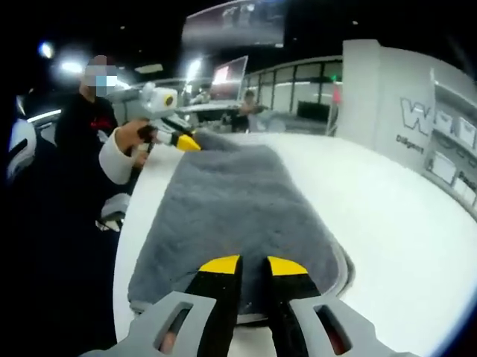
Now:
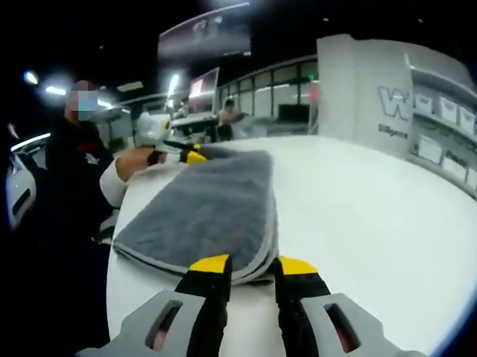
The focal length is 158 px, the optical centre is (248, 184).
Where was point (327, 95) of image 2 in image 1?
[349, 98]
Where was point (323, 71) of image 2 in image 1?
[348, 73]
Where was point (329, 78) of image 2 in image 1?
[353, 81]
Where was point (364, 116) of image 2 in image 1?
[383, 125]
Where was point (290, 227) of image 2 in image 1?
hidden
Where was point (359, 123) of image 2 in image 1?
[377, 131]
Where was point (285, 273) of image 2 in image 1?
on the gripper
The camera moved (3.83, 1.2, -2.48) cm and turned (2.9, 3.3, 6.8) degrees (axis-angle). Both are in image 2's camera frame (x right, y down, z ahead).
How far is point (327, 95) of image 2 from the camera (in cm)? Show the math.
In image 1: (349, 98)
Lens distortion: too large to triangulate
Depth by eye ≈ 231.1 cm
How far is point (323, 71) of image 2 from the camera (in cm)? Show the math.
In image 1: (348, 73)
Lens distortion: too large to triangulate
Depth by eye ≈ 212.7 cm
